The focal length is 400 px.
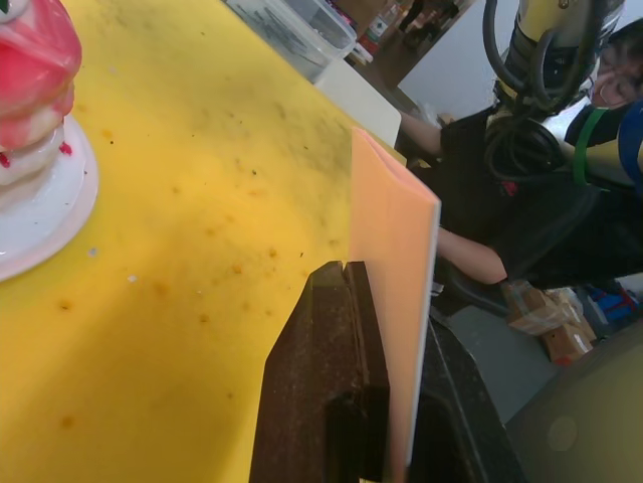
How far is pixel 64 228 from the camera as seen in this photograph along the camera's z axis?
13.8 centimetres

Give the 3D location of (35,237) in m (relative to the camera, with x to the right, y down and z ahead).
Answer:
(-0.094, 0.001, 0.129)

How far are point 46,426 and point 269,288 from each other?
0.344ft

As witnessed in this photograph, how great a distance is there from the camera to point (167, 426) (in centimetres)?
12.8

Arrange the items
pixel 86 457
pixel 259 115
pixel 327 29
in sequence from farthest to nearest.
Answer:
pixel 327 29
pixel 259 115
pixel 86 457

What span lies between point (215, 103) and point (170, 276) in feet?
0.478

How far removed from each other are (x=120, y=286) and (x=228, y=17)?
31.5 cm

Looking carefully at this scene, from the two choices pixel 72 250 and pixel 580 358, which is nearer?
pixel 72 250

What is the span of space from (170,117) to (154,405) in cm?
15.9

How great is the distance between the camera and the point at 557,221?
79.2 centimetres

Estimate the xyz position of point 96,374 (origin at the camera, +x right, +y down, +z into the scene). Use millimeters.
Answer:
(-71, 44, 125)

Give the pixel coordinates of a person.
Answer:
(522, 201)

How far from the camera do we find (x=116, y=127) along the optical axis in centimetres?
19.4

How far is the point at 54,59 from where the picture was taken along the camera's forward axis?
0.112 m

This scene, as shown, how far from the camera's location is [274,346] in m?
0.066

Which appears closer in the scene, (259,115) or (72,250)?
(72,250)

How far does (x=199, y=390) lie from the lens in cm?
14.3

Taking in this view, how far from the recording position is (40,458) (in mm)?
104
